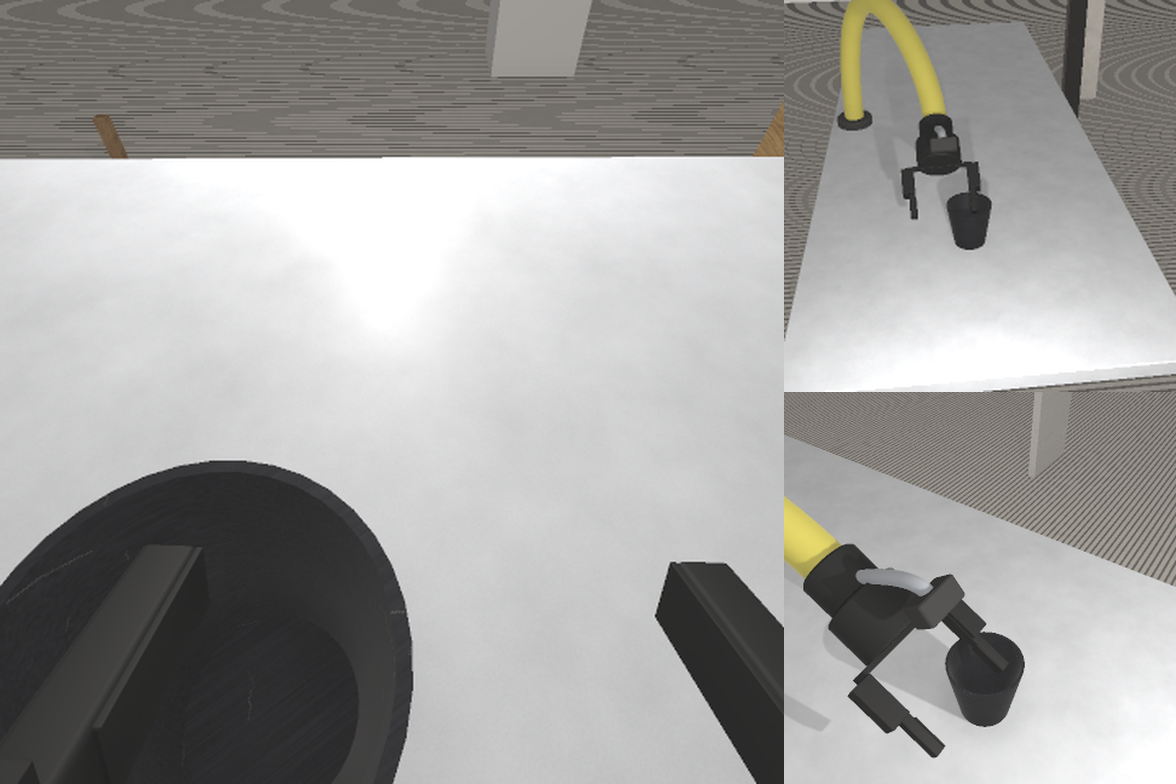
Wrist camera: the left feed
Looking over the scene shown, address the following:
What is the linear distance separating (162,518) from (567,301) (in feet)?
0.720

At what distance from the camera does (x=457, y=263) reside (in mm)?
284

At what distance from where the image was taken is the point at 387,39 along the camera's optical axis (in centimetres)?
237.4

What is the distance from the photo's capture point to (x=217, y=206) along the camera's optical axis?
323 mm

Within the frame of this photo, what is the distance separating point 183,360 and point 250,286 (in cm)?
5.8

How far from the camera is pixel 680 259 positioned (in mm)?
282

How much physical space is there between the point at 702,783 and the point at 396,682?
12.1 centimetres

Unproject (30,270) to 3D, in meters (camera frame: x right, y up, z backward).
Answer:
(-0.206, 0.069, -0.288)

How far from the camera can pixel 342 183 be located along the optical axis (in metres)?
0.336

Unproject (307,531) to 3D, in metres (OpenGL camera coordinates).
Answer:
(-0.020, -0.034, -0.123)

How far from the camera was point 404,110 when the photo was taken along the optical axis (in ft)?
6.354

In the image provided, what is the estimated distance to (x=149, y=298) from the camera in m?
0.272

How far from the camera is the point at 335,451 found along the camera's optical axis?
21.2cm

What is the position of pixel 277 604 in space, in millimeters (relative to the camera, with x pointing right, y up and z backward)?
(-37, -69, -162)

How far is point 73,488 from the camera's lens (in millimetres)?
204
